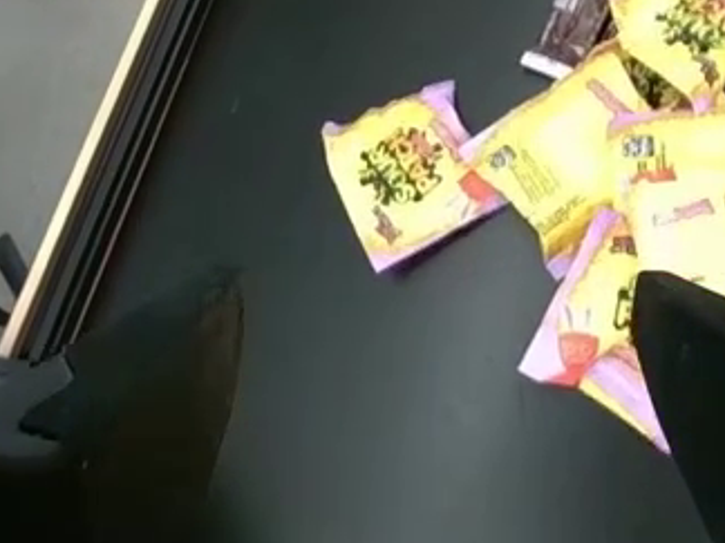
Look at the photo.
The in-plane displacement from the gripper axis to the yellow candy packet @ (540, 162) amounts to 6 cm to the right and 5 cm down.
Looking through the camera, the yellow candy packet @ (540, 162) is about 32 cm away.
